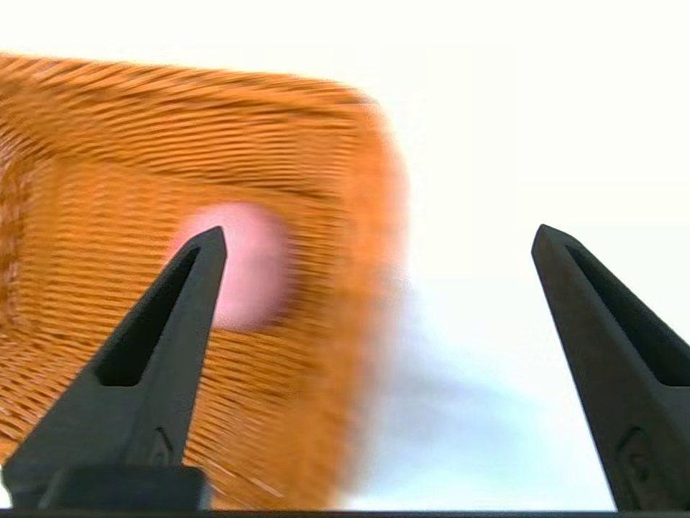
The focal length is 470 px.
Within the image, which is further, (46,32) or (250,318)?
(46,32)

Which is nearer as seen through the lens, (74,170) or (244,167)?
(244,167)

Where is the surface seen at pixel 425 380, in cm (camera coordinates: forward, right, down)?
(28.1, 4.9, 7.3)

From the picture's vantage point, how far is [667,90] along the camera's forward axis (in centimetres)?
26.1

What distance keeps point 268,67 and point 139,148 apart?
101 mm

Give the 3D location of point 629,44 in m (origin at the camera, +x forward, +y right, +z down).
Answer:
(0.266, 0.161, -0.122)

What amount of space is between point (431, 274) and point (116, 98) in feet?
0.66

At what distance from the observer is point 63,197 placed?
311 mm

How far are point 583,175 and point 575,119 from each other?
0.109 feet

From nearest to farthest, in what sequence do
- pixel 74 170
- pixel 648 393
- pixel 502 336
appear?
1. pixel 648 393
2. pixel 502 336
3. pixel 74 170

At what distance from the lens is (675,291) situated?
0.26m

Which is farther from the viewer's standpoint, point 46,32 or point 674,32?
point 46,32

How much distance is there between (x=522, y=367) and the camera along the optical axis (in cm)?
27.0

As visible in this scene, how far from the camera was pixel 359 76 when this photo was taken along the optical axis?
0.976 feet

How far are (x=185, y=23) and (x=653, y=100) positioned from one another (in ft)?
0.99

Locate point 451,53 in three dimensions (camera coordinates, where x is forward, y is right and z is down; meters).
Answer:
(0.286, 0.065, -0.126)

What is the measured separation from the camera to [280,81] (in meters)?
0.21

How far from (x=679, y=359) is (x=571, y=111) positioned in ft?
0.72

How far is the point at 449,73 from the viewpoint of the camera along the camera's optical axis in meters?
0.29

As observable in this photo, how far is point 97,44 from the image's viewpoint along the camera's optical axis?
340 millimetres

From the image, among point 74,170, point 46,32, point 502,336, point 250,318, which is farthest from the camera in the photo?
point 46,32

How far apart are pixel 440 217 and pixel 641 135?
4.67 inches

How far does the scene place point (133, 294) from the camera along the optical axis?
0.29 meters
